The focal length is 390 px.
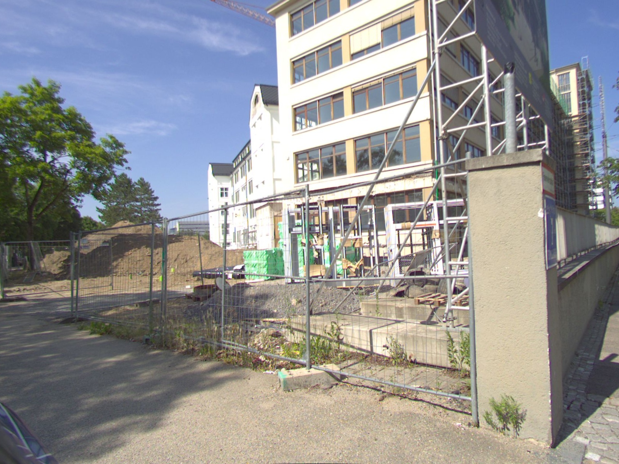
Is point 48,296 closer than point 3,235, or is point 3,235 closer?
point 48,296

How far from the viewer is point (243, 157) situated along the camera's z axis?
239 feet

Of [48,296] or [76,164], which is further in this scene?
[76,164]

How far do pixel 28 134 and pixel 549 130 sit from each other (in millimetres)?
25434

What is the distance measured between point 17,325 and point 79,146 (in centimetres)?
1673

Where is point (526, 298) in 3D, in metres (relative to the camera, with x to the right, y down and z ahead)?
(3.75, 1.12, 6.57)

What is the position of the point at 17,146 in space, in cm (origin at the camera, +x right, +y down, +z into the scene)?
(-1675, -477, 2259)

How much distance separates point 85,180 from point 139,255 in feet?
16.7

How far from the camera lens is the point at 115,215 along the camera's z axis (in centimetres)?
8055

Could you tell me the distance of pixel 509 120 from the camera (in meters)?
2.90

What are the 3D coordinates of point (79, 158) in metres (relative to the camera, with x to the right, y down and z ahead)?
(-12.93, -4.03, 22.04)

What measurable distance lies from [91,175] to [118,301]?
13.7 m

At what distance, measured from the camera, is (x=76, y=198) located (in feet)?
73.5

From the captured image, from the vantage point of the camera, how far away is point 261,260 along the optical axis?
1728 cm

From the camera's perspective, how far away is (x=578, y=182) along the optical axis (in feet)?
204

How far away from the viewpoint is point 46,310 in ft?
38.8

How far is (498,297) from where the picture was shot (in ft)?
21.6

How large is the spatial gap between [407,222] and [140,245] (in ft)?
61.1

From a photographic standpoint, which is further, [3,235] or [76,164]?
[3,235]

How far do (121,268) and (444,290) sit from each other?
2053 cm

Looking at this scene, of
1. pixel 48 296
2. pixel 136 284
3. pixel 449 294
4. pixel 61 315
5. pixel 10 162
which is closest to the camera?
pixel 449 294

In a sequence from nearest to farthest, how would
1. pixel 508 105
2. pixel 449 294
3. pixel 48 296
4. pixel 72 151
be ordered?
pixel 508 105
pixel 449 294
pixel 48 296
pixel 72 151

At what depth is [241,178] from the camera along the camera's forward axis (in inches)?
3008
